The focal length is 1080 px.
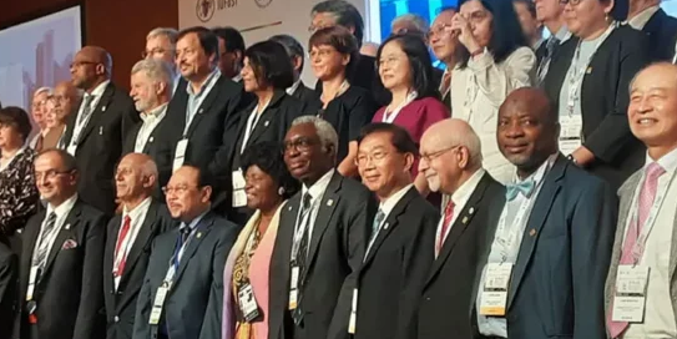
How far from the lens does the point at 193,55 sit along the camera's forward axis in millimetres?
5143

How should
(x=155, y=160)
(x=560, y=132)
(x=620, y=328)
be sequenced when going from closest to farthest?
(x=620, y=328), (x=560, y=132), (x=155, y=160)

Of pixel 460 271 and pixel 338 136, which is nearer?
pixel 460 271

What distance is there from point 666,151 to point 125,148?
312 cm

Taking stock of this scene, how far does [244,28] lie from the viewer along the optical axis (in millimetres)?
7310

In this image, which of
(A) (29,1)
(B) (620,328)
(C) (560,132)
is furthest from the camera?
(A) (29,1)

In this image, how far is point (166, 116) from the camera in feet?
17.1

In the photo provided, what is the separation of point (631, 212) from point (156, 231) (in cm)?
253

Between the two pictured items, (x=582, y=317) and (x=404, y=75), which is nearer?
(x=582, y=317)

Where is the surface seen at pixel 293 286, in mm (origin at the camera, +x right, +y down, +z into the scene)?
(-172, 446, 4148)

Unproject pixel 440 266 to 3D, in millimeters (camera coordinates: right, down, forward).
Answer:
(336, 317, 3563)

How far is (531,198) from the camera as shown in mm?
3334

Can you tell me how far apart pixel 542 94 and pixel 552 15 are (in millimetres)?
810

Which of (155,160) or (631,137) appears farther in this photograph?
(155,160)

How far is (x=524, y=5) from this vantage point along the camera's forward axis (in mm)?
4604

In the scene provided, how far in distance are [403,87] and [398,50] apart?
0.50 ft

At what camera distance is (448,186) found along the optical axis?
12.0 ft

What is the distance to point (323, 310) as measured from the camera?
157 inches

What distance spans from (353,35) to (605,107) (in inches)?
65.4

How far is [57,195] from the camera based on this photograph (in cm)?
536

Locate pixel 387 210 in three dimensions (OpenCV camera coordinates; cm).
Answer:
(18, 15, 391)

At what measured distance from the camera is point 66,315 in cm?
517

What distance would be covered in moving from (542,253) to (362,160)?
941 mm
